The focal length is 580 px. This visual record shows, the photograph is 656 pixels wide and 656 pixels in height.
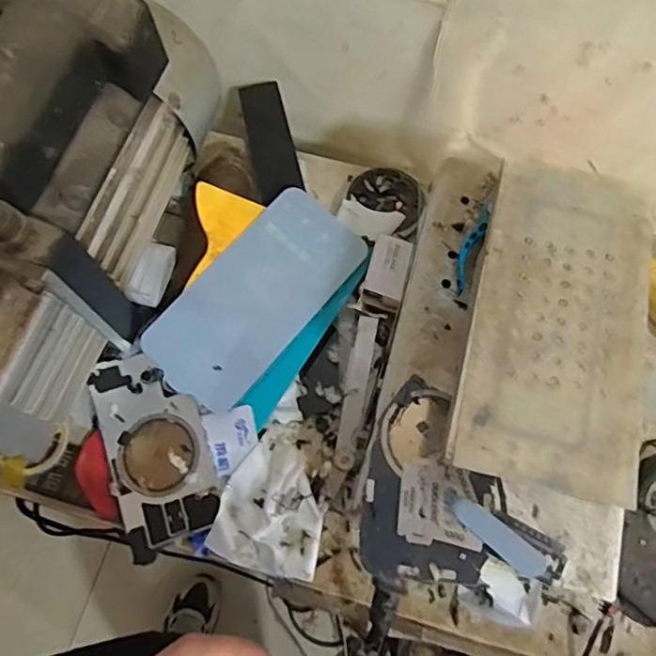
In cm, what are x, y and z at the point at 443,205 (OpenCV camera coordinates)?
(7.2, -7.7, 36.2)

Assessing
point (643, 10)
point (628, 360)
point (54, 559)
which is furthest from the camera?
point (54, 559)

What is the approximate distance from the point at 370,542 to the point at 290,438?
106mm

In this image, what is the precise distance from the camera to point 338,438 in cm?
37.9

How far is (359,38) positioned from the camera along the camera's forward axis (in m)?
0.431

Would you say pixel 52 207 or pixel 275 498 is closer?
pixel 52 207

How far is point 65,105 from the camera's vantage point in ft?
0.968

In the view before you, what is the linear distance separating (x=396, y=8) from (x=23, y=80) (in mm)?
253

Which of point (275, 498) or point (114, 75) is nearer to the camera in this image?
point (114, 75)

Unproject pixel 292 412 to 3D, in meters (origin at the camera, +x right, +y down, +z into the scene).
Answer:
(-0.024, 0.057, 0.388)

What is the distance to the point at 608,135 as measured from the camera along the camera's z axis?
1.437ft

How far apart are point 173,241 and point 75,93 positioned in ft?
0.471

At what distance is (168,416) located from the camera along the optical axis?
0.388 m

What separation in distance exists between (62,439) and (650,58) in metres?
0.465

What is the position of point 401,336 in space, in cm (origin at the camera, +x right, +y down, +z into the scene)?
(4.3, 0.5, 33.7)

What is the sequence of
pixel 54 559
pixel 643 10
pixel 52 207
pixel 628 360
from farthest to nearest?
1. pixel 54 559
2. pixel 643 10
3. pixel 52 207
4. pixel 628 360

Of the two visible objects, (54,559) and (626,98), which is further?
(54,559)

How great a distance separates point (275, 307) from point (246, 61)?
229 millimetres

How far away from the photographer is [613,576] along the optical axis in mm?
291

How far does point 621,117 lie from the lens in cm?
42.1

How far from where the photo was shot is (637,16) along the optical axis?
0.356 m

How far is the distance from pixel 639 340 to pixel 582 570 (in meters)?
0.118

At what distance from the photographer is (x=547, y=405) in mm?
264
